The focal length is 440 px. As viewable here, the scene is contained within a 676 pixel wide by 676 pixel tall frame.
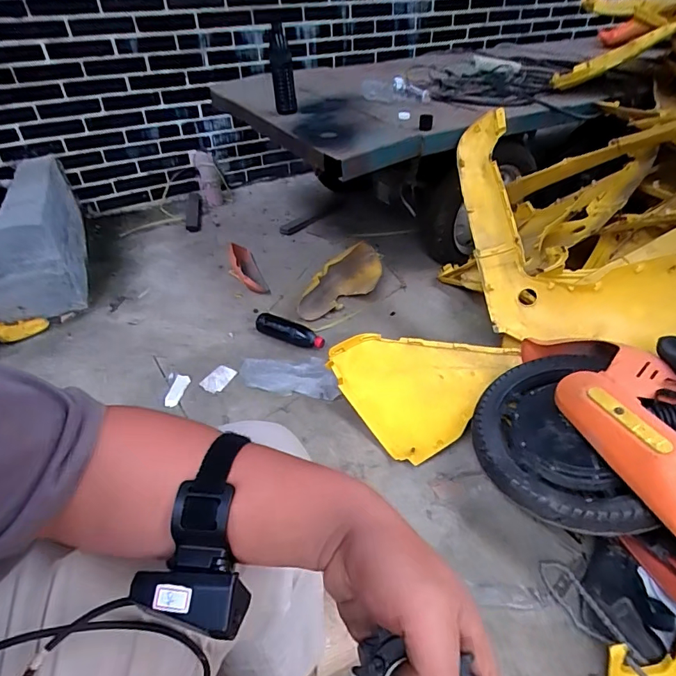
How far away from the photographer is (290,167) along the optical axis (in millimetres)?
2196

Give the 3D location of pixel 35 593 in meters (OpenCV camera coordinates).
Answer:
(-0.216, 0.182, 0.312)

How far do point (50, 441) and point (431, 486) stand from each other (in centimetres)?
78.8

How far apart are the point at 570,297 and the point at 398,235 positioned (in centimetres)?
80.8

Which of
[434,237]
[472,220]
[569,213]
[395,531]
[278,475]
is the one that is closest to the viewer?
[395,531]

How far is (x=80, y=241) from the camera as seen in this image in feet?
5.526

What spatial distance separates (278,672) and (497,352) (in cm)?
79.9

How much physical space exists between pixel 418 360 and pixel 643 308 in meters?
0.499

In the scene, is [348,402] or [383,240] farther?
[383,240]

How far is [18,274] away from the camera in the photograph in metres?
1.313

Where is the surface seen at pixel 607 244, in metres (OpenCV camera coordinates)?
(0.806, -0.281, 1.310)

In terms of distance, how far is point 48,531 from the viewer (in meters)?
0.312

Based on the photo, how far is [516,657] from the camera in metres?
0.686

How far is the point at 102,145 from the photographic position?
69.09 inches

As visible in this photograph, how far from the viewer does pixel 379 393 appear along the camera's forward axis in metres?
1.061

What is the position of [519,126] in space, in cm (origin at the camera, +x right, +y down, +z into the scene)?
(53.5, -62.3, 128.9)

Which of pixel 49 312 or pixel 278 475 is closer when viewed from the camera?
pixel 278 475

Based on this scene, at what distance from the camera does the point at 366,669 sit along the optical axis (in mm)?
232

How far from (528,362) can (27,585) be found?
3.055ft

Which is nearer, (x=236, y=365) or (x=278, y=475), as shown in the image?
(x=278, y=475)

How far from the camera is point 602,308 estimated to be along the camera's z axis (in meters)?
0.996

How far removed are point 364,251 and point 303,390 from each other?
0.594m

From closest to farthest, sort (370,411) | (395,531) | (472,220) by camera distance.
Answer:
(395,531)
(370,411)
(472,220)
